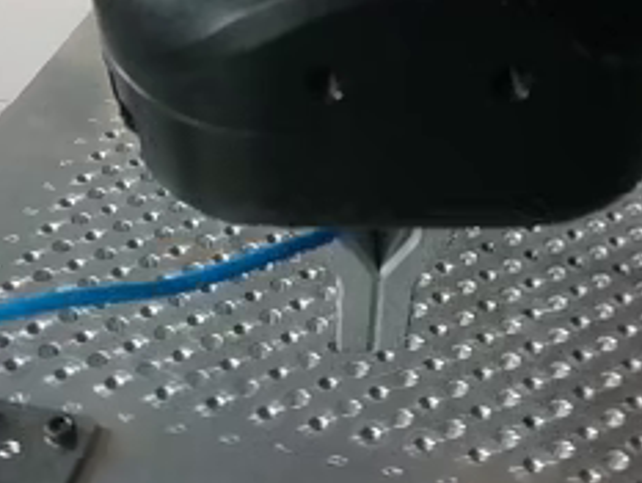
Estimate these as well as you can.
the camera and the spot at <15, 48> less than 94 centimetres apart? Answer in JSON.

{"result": false}

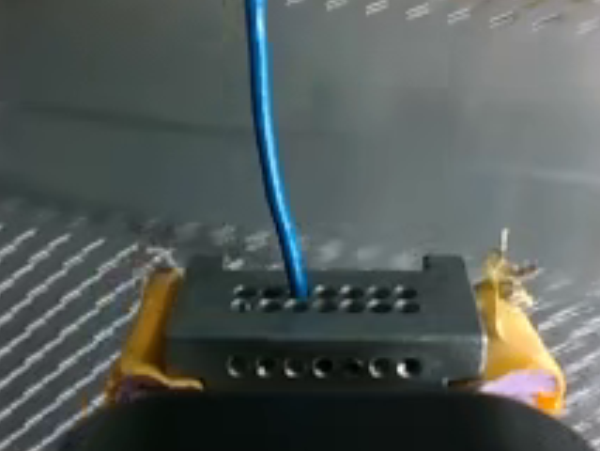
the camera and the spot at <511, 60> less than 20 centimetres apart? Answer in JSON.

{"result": false}

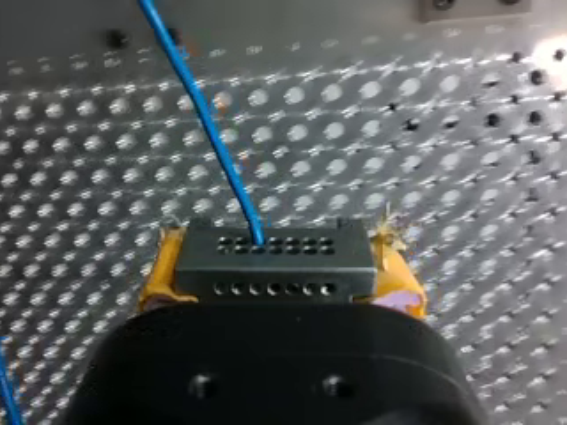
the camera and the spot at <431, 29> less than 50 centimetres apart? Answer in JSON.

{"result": true}

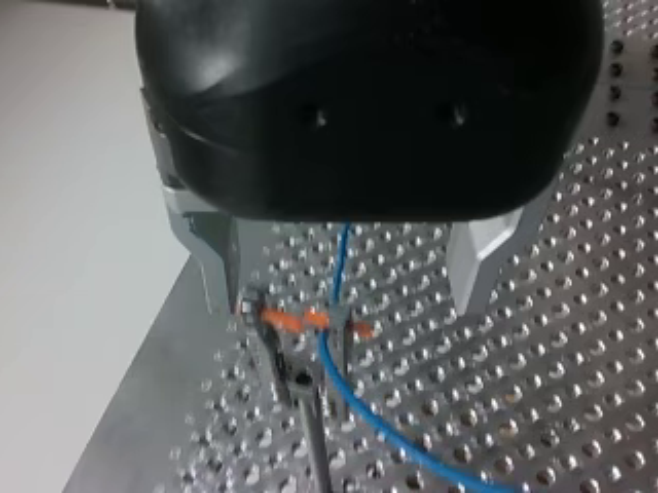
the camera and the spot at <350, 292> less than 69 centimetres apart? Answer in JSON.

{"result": true}

